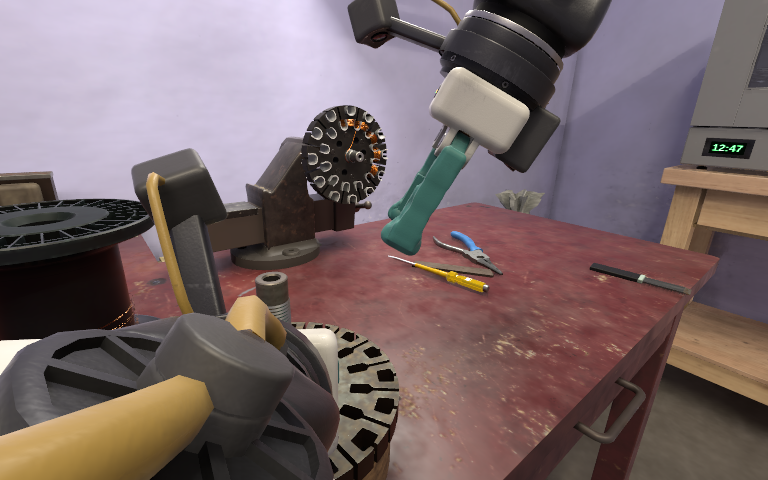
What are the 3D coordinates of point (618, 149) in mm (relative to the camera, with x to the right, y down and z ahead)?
(1162, -449, 1803)

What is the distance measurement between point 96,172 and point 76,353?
932 mm

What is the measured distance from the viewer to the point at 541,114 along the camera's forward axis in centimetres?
20.3

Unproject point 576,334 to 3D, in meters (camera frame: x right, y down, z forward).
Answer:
(0.222, 0.109, 0.419)

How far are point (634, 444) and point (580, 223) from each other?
1445 millimetres

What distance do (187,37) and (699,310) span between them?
2.075 m

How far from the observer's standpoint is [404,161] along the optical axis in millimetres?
1305

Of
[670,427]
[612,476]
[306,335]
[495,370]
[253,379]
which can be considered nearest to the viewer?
[253,379]

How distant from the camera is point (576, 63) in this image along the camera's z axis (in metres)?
1.878

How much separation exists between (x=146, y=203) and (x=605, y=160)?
215.1 cm

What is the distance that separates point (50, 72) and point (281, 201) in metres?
0.537

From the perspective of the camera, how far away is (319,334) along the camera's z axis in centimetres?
14.9

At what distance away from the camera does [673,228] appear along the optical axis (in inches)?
48.61

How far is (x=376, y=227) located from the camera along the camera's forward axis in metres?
0.808

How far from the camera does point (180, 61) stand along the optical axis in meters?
0.806

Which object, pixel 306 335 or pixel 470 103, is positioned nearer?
pixel 306 335

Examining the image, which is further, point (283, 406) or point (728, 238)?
point (728, 238)

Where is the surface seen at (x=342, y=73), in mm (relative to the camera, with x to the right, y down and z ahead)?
(-121, -486, 1062)

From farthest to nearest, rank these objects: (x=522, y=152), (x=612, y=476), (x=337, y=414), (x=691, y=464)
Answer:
(x=691, y=464), (x=612, y=476), (x=522, y=152), (x=337, y=414)

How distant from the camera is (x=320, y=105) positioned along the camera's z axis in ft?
3.426

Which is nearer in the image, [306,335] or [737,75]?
[306,335]

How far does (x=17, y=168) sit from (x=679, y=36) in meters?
2.259

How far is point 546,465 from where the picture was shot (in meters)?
0.396
